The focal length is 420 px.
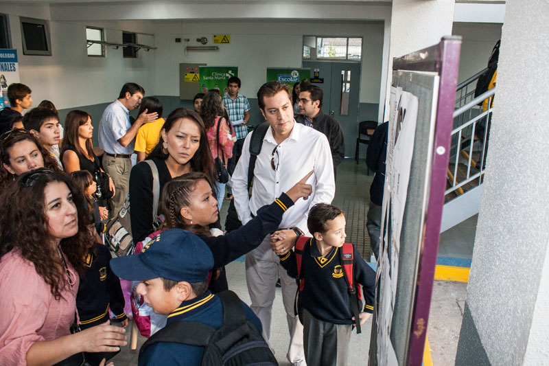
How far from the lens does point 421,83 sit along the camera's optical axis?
2.16 feet

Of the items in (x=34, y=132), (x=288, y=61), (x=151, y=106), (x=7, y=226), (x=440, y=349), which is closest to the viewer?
(x=7, y=226)

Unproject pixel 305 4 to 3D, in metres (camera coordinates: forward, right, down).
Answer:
(7.91, 0.59, -3.38)

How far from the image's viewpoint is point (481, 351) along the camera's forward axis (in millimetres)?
1340

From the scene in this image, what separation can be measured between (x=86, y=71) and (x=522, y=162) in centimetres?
1107

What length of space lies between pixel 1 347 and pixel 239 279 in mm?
2832

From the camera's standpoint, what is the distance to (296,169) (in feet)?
8.96

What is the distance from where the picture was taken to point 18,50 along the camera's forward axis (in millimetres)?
8242

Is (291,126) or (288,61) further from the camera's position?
(288,61)

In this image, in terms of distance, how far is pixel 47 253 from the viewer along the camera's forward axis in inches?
71.1

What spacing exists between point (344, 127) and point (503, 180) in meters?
10.5

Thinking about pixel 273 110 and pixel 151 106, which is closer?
pixel 273 110

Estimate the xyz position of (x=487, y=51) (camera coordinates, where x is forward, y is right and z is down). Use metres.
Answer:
(10.05, 5.12, -3.17)

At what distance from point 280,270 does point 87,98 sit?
946cm

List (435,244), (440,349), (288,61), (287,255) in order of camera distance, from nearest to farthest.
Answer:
(435,244), (287,255), (440,349), (288,61)

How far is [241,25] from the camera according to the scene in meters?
11.9

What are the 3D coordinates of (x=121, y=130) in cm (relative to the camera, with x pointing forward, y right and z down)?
(566, -208, -72)

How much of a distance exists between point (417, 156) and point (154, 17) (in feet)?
29.5

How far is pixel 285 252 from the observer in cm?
248

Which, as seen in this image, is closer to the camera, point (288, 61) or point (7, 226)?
point (7, 226)

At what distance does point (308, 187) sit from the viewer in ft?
6.94

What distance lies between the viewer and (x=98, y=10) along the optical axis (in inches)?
358

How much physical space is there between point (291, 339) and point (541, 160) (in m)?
2.29
